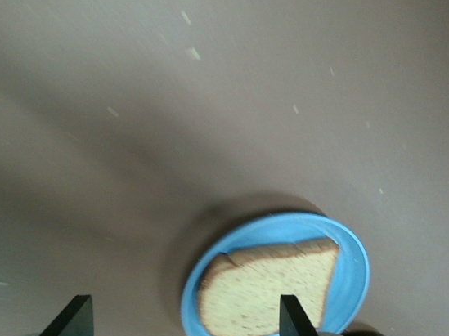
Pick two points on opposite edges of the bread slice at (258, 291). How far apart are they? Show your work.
Physical size ~ 13.2 cm
Edges: (198, 299), (329, 283)
Apparent size = sqrt((329 - 198)**2 + (299 - 283)**2) = 132 px
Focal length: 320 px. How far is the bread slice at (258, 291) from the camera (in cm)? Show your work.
Depth = focal length * physical size / apparent size = 320 * 13.2 / 132 = 32.0 cm
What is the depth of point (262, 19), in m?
0.23
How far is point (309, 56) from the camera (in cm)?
25.0
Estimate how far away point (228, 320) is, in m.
0.31
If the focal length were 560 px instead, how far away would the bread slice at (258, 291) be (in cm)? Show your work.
Depth = focal length * physical size / apparent size = 560 * 13.2 / 132 = 56.0 cm
